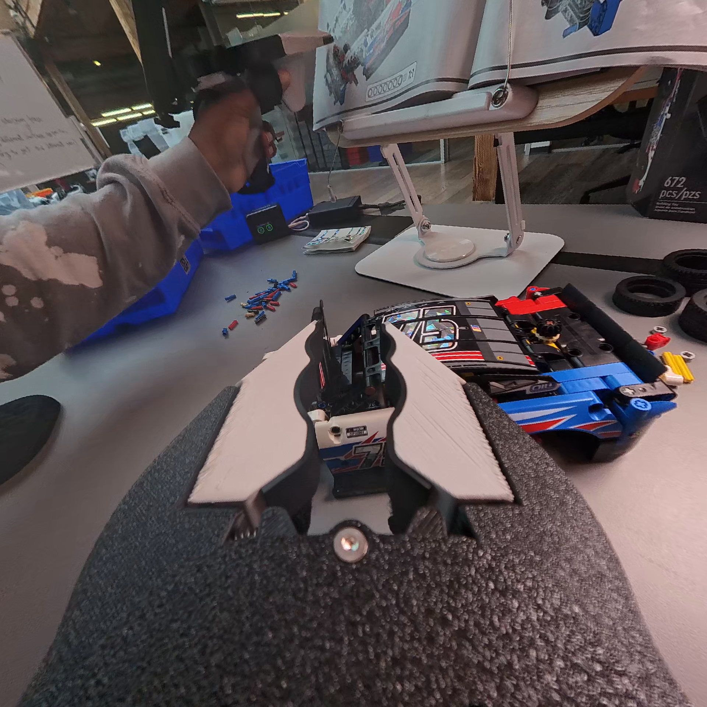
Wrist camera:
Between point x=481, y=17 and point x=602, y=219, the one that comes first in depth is point x=481, y=17.
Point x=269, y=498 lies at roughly 6 cm from the camera.
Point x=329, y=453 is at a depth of 18 cm.
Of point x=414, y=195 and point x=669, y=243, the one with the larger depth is point x=414, y=195.
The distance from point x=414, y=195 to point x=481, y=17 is 20 cm.
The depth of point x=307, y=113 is 438 cm.
